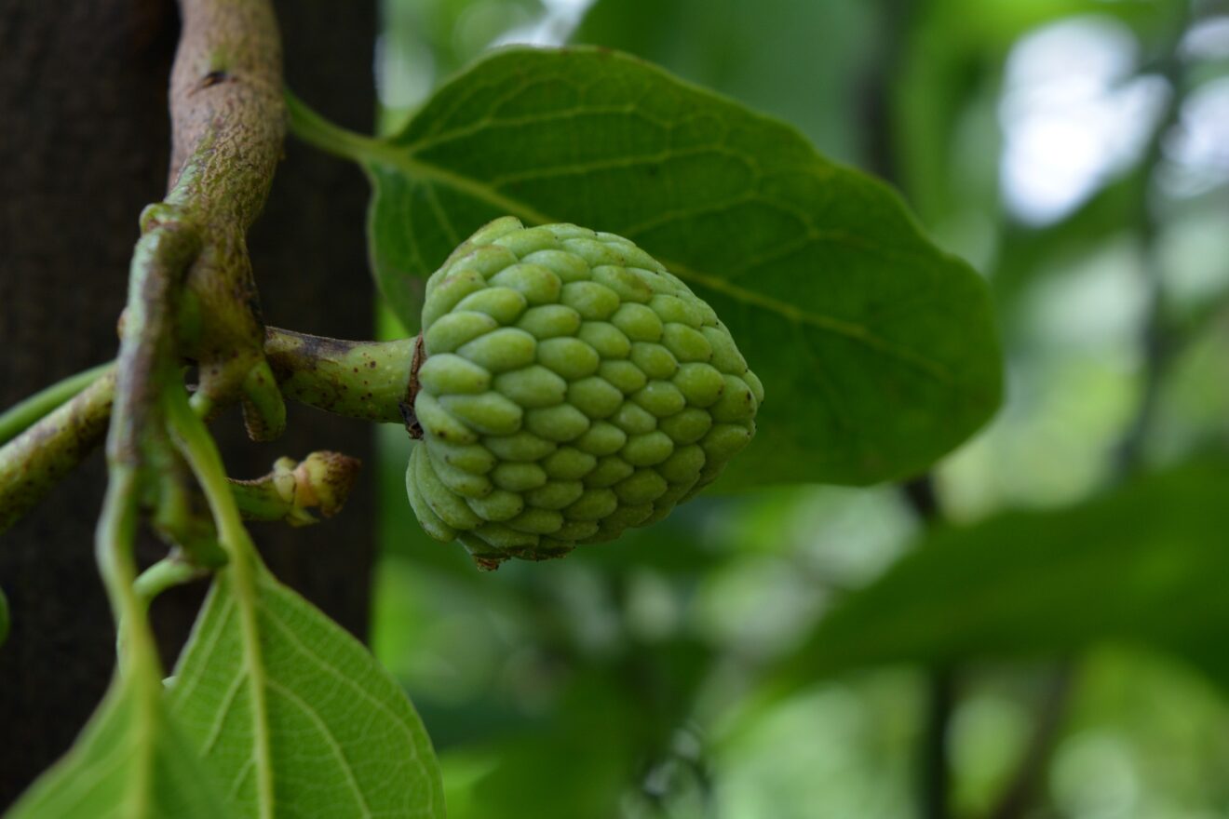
### The green fruit at (568, 393) less wide than 16 millimeters? True or false?
false

### How wide must the gripper open to fit around the green leaf at (719, 230)? Reply in plain English.
Measured across, the green leaf at (719, 230) comes to 51 millimeters.

### longest dimension the green stalk at (326, 131)
Reply in plain English.
In real life, the green stalk at (326, 131) is about 14 millimeters long.

### hey which is further back, the green fruit at (568, 393) or the leaf midrib at (681, 272)
Reply in plain English.
Measured from the camera, the farther of the green fruit at (568, 393) and the leaf midrib at (681, 272) is the leaf midrib.

### Please estimate the real-world length of the green leaf at (719, 230), taking its longest visible dimension. Reply in plain English.
The longest side of the green leaf at (719, 230) is approximately 105 millimeters.

